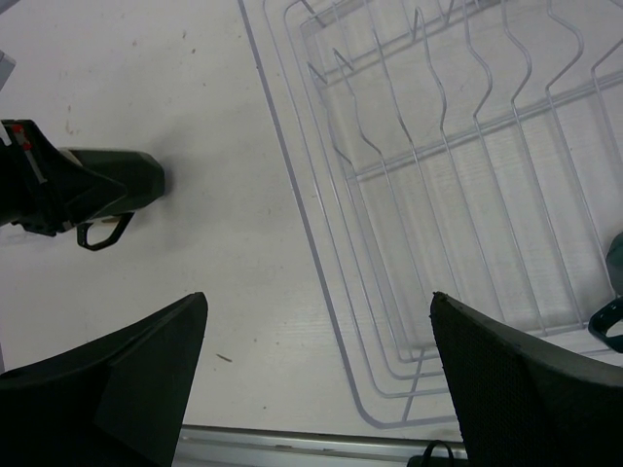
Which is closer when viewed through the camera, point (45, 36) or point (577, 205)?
point (577, 205)

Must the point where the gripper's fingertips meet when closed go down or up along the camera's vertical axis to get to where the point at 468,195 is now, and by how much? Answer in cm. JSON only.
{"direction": "up", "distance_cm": 6.0}

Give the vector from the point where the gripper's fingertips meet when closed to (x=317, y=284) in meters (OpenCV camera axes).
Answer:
(0.000, 0.033, 0.286)

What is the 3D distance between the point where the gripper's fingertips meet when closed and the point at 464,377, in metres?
0.062

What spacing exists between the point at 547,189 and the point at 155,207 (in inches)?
18.57

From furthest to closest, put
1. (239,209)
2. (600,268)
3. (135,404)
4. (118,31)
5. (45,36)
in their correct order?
(45,36), (118,31), (239,209), (600,268), (135,404)

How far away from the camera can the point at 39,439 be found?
0.062 meters

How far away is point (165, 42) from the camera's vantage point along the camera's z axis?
50.3 centimetres

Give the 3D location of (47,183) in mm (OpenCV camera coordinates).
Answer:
(-231, -48, 322)

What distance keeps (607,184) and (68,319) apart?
2.461ft

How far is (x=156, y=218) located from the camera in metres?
0.530

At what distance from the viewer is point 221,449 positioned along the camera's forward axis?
507mm

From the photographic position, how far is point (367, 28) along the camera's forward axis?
392 mm

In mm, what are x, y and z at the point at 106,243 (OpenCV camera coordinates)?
(-264, 5, 471)

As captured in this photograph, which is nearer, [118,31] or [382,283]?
[382,283]

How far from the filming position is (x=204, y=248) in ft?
1.637

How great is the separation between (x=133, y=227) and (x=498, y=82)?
0.494m

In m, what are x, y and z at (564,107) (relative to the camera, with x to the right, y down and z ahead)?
(0.212, -0.114, 0.327)

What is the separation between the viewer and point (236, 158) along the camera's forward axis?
1.540 feet

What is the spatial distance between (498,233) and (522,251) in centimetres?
2.5

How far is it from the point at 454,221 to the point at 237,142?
27.0cm

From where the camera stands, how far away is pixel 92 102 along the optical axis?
569mm

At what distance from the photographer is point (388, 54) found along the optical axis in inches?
15.19

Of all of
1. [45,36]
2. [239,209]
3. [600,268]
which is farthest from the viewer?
[45,36]

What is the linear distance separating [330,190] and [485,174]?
157 mm

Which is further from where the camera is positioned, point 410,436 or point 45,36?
point 45,36

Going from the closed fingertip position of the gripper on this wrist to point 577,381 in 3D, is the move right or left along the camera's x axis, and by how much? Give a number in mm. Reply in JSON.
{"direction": "right", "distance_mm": 44}
